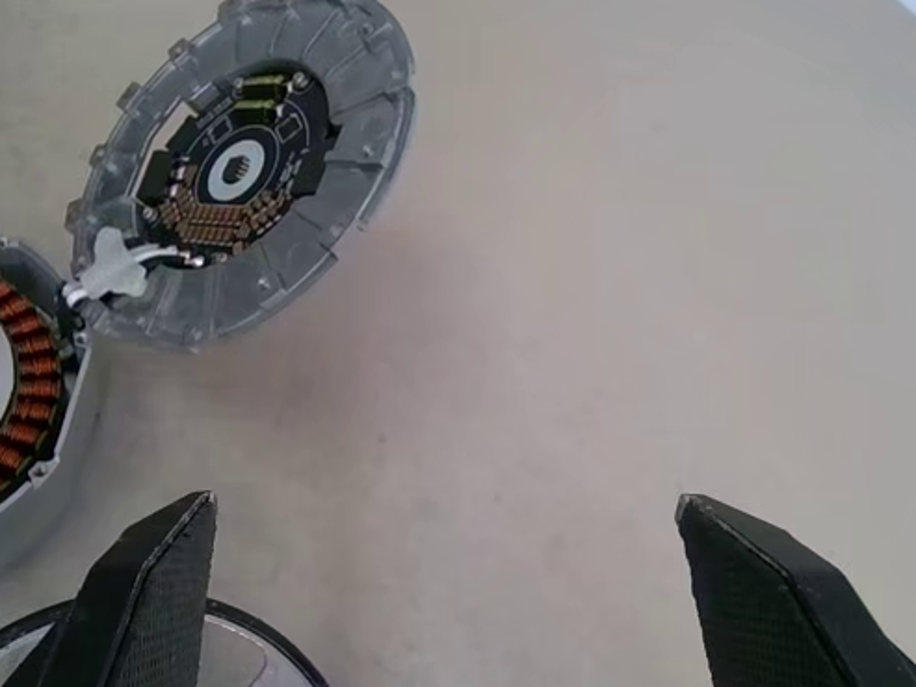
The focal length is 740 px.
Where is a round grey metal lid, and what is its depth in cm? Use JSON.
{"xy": [329, 41], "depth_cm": 15.0}
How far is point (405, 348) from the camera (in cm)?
21.2
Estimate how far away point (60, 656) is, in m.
0.07
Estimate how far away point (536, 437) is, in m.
0.21
